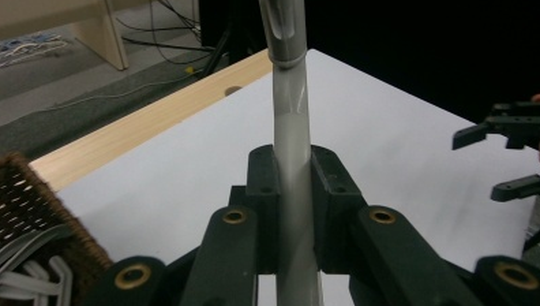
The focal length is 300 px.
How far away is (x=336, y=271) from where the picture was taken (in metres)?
0.08

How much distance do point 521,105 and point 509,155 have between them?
0.24 metres

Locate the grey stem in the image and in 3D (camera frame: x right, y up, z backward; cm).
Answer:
(291, 114), at (0.8, 1.5, -11.6)

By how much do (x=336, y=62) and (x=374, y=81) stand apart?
9.9 centimetres

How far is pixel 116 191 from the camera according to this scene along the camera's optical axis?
0.39 m

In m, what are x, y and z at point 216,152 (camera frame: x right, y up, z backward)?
(-0.083, 0.001, -0.455)

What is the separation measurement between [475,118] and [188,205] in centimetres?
99.7

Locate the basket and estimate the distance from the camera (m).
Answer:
(18, 204), 0.291 m

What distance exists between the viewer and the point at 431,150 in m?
0.51

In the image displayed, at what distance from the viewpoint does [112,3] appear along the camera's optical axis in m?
1.43

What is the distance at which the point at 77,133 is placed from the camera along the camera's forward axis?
133.1 cm

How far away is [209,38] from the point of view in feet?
5.24

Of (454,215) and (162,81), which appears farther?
(162,81)

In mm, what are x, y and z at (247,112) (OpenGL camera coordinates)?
(-40, 72, -528)

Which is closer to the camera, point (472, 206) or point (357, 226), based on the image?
point (357, 226)

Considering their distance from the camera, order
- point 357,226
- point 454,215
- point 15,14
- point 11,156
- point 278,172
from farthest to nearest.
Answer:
point 15,14
point 454,215
point 11,156
point 278,172
point 357,226

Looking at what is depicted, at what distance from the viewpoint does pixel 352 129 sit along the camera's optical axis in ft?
1.73

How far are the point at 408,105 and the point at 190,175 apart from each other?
44.3 cm

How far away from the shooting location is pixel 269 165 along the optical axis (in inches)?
3.68
